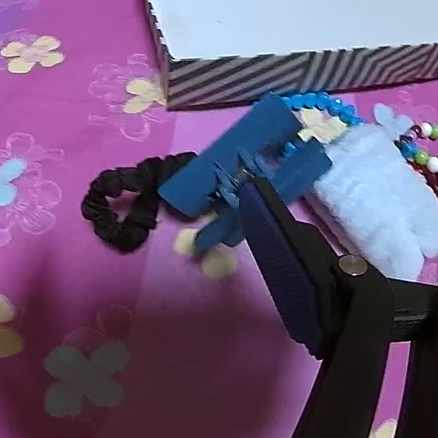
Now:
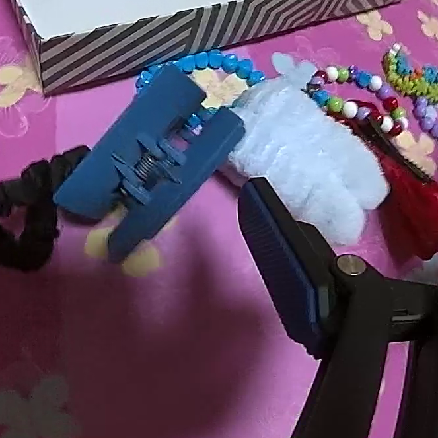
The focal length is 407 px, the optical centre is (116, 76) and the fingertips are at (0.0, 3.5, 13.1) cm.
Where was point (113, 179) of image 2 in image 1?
[211, 183]
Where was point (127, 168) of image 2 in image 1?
[225, 175]
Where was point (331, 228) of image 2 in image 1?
[390, 266]
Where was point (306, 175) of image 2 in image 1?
[376, 213]
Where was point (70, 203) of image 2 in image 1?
[172, 198]
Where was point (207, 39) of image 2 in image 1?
[316, 82]
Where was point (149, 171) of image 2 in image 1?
[242, 180]
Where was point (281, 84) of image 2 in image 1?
[374, 130]
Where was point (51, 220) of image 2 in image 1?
[152, 211]
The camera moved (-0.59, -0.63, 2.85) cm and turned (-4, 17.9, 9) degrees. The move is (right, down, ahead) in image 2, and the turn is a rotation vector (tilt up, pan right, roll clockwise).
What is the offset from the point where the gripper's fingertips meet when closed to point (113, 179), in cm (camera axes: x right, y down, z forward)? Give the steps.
Match in image 1: (211, 183)
Lens distortion: small
With the camera's turn undone = (211, 183) rotated by (4, -17.9, -9) degrees = (95, 145)
Shift in y = 145 - 179 = -34 px
Pixels from centre = 145 - 76 = 69 px
Depth = (focal length · move down - pixels from centre · move ahead) / shift = (407 · (-0.63) - 69 · 2.85) / (-34) = (-256.41 - 196.65) / (-34) = -453.06 / (-34) = 13.3 cm
Right of the camera = (x - centre x) · depth / focal length = (113 - 116) · 13.3 / 407 = -0.1 cm
Down from the camera = (y - centre y) · depth / focal length = (179 - 76) · 13.3 / 407 = 3.4 cm
Offset = (right, down, depth) - fingertips = (-0.1, 3.4, 13.3) - (0.0, 3.5, 13.1) = (-0.1, -0.1, 0.2) cm
Would the fingertips close on that exact spot? yes
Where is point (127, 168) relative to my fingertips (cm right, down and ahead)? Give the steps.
Match in image 1: (225, 175)
Lens distortion: small
With the camera's turn undone = (225, 175) rotated by (4, -17.9, -9) degrees = (106, 135)
Shift in y = 135 - 168 = -33 px
Pixels from centre = 135 - 76 = 59 px
Depth = (focal length · move down - pixels from centre · move ahead) / shift = (407 · (-0.63) - 59 · 2.85) / (-33) = (-256.41 - 168.15) / (-33) = -424.56 / (-33) = 12.9 cm
Right of the camera = (x - centre x) · depth / focal length = (127 - 116) · 12.9 / 407 = 0.3 cm
Down from the camera = (y - centre y) · depth / focal length = (168 - 76) · 12.9 / 407 = 2.9 cm
Offset = (right, down, depth) - fingertips = (0.3, 2.9, 12.9) - (0.0, 3.5, 13.1) = (0.3, -0.6, -0.2) cm
Would the fingertips close on that exact spot? yes
